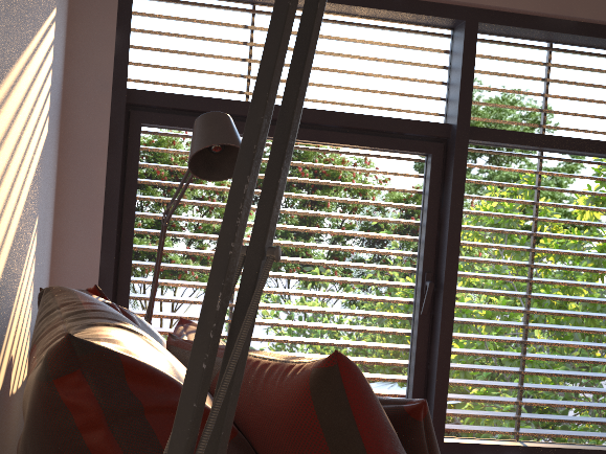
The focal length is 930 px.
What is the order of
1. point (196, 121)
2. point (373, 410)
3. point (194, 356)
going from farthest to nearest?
point (196, 121) → point (373, 410) → point (194, 356)

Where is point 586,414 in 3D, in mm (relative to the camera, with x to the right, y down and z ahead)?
(1310, 870, 4312)

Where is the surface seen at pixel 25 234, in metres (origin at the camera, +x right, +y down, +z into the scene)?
(-0.66, 0.02, 2.18)

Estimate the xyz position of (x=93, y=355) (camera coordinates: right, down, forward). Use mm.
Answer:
(-239, 146, 1038)

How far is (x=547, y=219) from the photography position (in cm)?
432

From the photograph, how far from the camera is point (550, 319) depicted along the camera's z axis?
430 cm

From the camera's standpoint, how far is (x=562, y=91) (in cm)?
437

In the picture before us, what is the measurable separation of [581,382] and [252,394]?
10.8 feet

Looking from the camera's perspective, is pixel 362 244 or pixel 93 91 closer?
pixel 93 91

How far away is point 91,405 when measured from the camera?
1052 millimetres

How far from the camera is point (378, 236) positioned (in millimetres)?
4139

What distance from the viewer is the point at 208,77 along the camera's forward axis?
401 cm

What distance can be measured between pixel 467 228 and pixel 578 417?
40.4 inches

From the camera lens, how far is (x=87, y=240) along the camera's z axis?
368 cm

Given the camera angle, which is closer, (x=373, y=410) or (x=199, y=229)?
(x=373, y=410)

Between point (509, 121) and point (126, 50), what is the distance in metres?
1.73

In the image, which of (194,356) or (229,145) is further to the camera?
(229,145)

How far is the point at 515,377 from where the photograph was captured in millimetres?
4244

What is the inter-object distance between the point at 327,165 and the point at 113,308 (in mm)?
2443

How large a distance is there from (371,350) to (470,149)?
3.30ft

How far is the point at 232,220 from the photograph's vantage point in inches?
18.8

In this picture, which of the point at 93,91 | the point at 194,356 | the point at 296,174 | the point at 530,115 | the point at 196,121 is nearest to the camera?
the point at 194,356

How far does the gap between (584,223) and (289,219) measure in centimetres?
138
